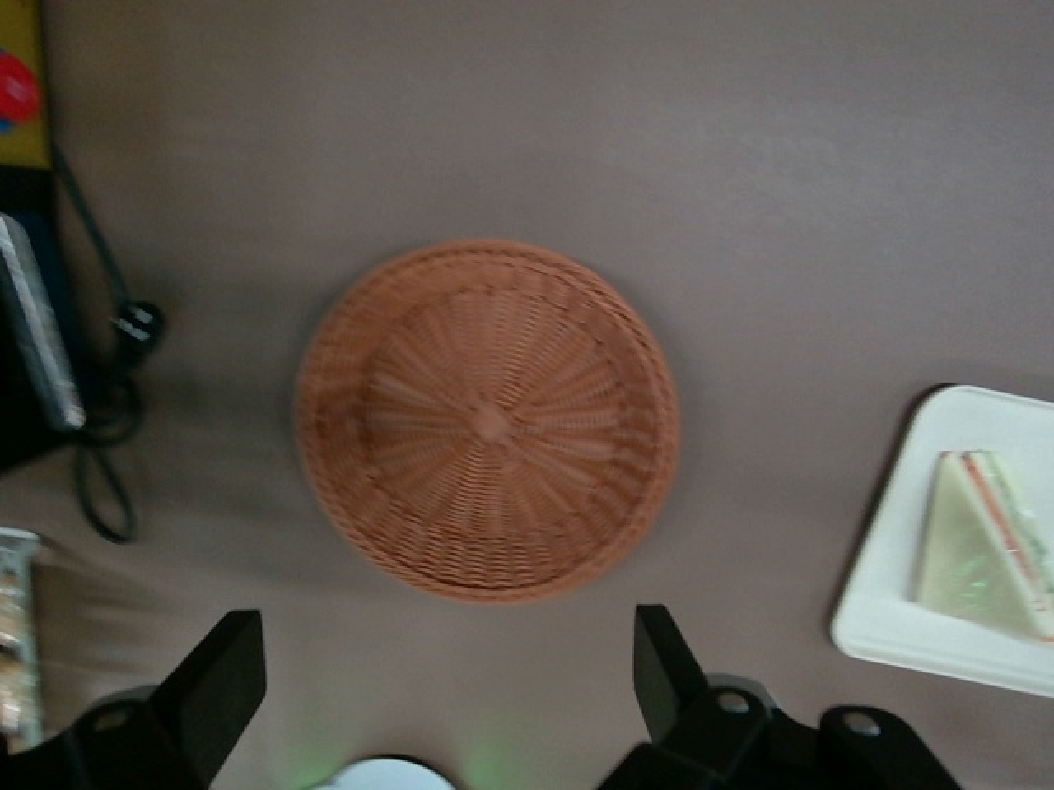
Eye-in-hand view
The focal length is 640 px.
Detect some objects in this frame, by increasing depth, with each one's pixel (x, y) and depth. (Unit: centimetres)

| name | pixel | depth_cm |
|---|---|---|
| brown wicker basket | [485, 420] | 53.2 |
| wrapped sandwich | [985, 560] | 54.9 |
| white tray | [878, 619] | 57.8 |

